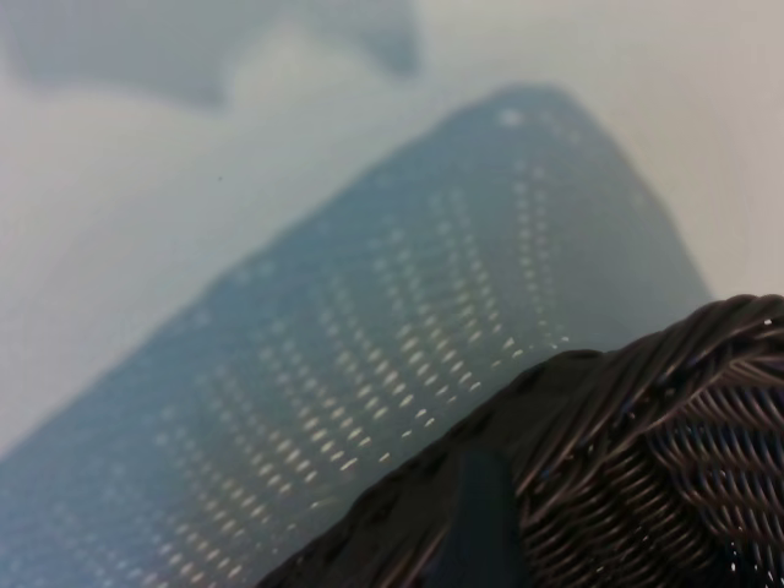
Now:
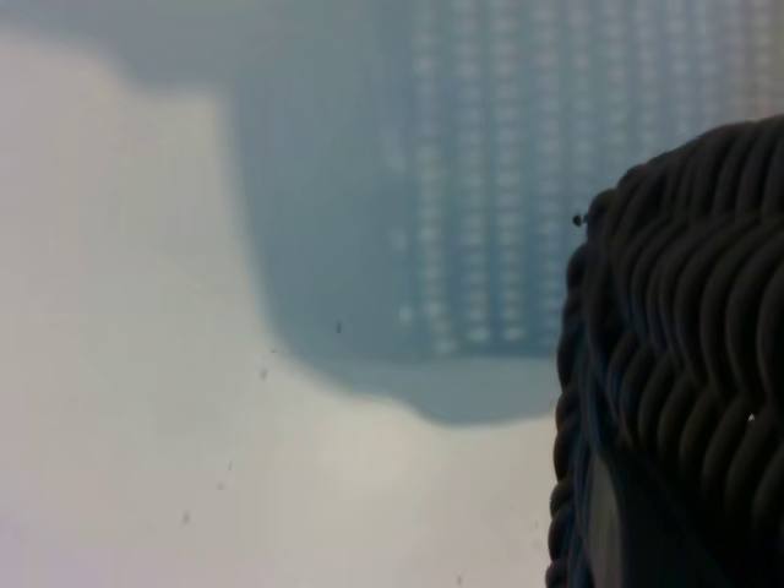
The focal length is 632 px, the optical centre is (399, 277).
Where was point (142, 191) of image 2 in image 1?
out of view
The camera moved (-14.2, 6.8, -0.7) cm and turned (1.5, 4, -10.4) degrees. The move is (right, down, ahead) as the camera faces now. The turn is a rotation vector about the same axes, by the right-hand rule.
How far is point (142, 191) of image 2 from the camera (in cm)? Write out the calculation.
Match in image 1: out of view, so can't triangulate
Depth ≈ 16.3 cm
